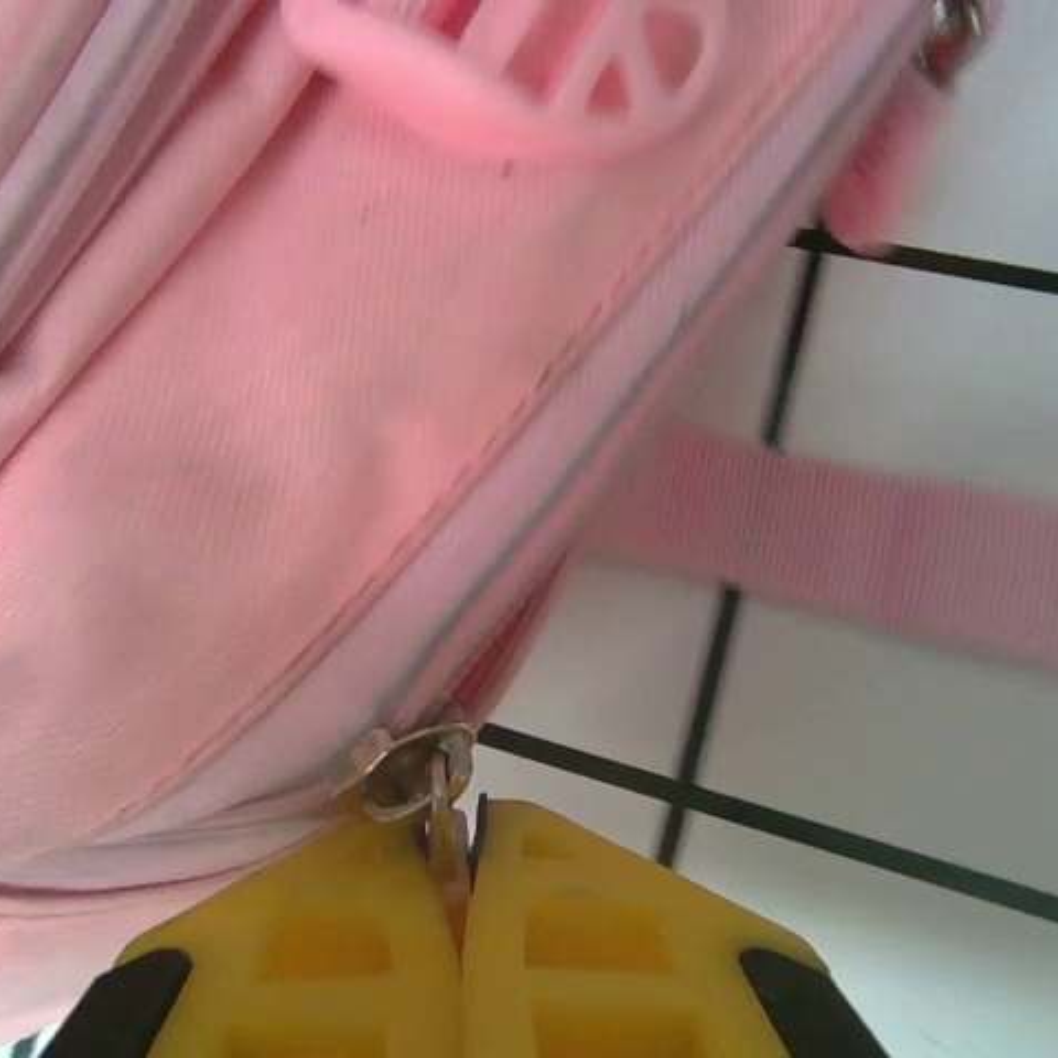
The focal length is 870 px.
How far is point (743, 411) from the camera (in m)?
0.153
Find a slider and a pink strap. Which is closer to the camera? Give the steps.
Slider: at (406, 768), depth ≈ 8.1 cm
Pink strap: at (884, 541), depth ≈ 14.5 cm
Comparison: 8.1 < 14.5
Closer: slider
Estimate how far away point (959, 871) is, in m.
0.135
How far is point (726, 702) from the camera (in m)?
0.146
